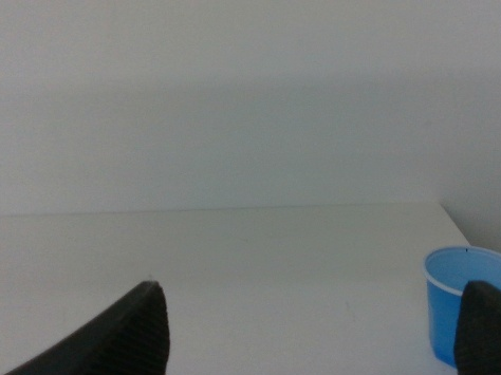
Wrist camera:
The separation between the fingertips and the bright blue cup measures 11.7 in.
